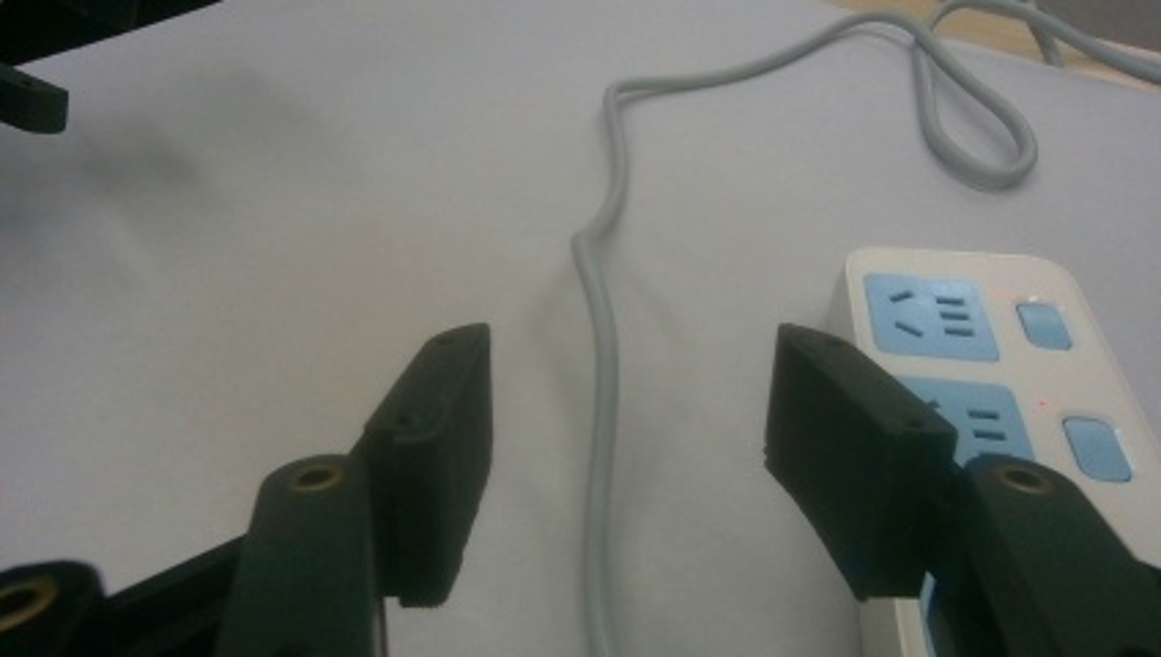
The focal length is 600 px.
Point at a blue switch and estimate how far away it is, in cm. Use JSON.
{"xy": [1102, 461], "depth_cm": 14.7}
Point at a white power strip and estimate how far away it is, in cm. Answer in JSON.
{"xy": [973, 321], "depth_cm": 17.9}
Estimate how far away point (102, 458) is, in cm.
20.6
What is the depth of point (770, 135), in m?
0.298
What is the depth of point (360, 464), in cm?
7.1
